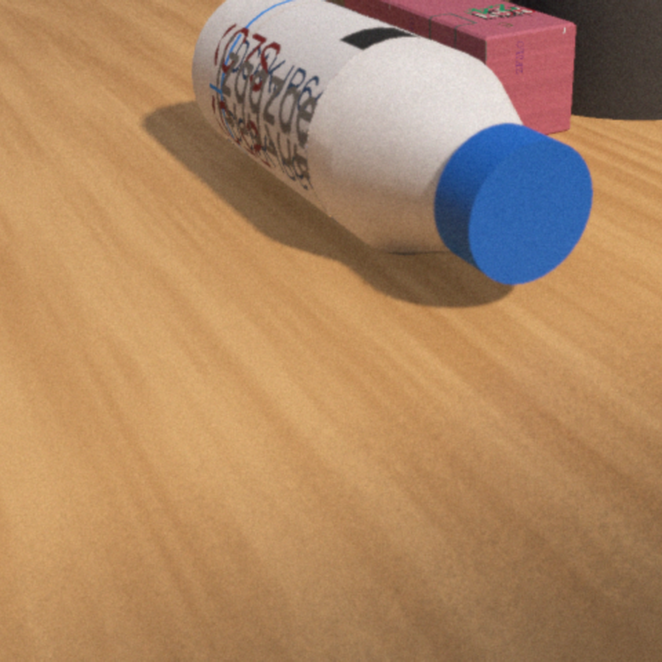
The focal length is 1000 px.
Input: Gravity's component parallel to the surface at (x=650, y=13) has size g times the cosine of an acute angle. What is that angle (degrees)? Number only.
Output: 0
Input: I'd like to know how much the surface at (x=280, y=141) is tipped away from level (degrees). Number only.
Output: 89
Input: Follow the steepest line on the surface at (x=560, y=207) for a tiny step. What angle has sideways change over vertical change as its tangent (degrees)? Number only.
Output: 0
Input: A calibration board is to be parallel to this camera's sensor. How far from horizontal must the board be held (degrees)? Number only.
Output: 60
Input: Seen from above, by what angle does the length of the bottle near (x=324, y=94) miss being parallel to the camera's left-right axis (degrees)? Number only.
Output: 64
